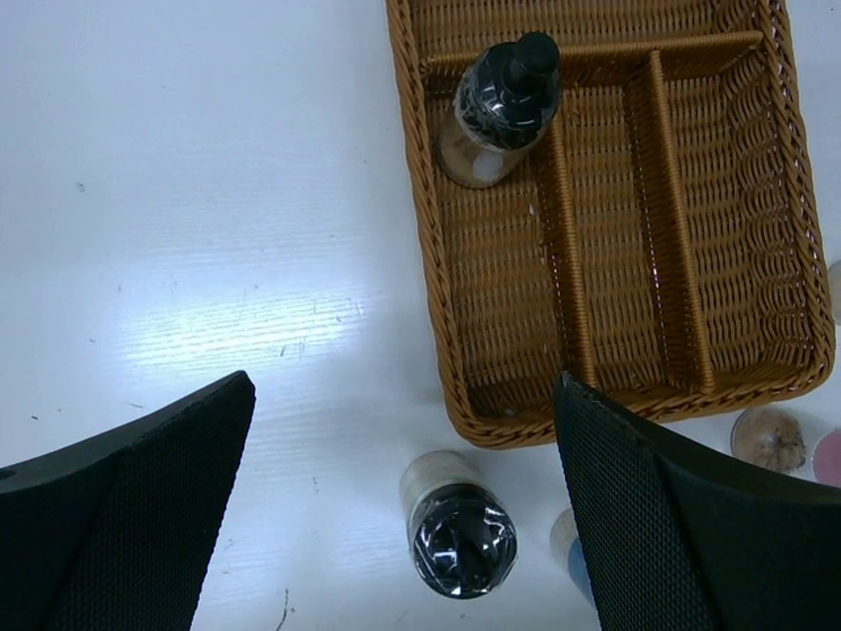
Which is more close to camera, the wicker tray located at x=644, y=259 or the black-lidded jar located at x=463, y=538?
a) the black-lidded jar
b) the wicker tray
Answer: a
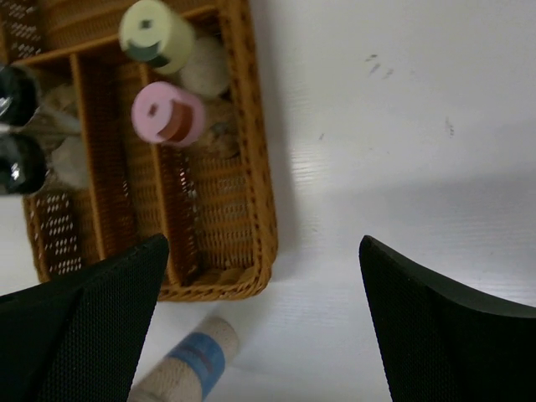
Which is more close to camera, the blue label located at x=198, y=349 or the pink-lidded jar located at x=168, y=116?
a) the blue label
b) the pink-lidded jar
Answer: b
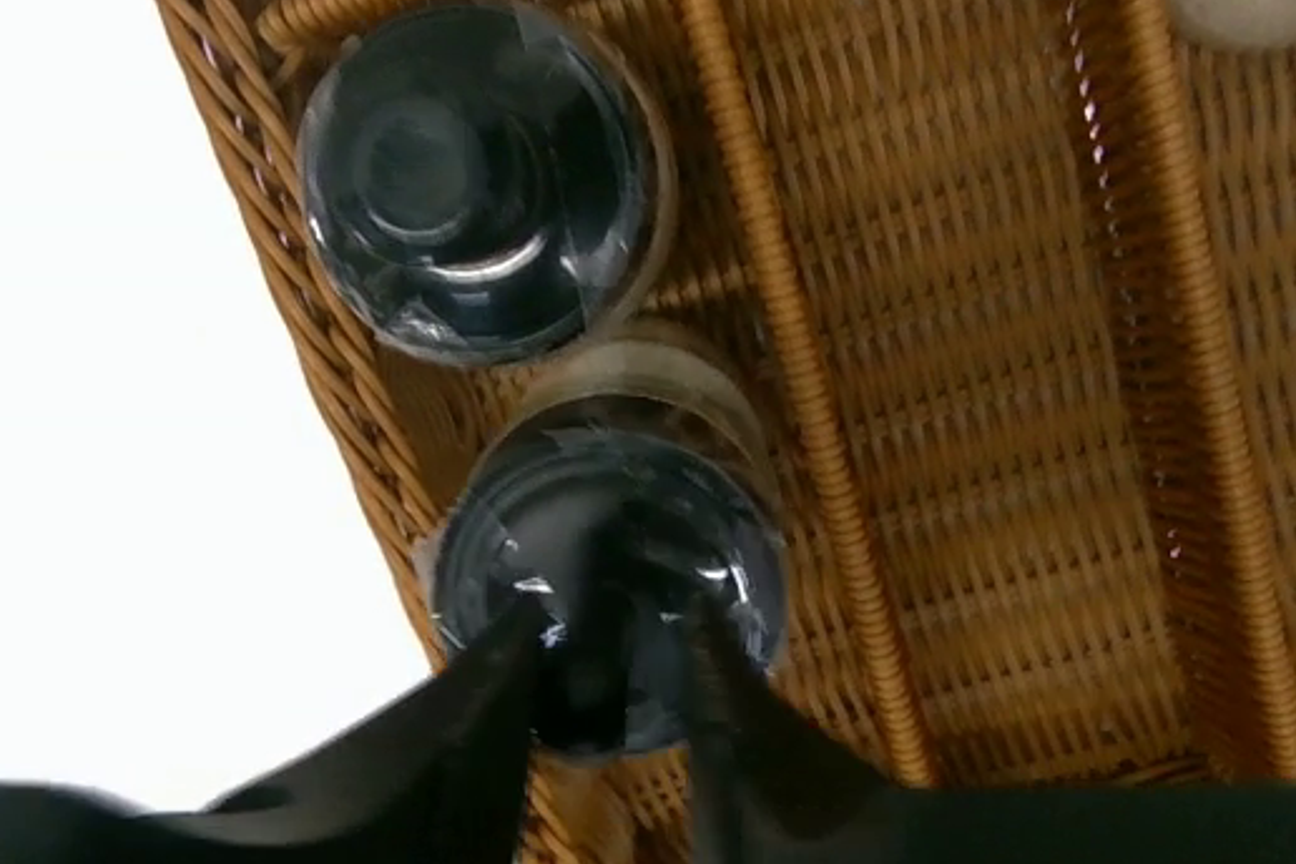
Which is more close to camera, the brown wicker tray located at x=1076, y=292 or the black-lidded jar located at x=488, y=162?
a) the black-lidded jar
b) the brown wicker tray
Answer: a
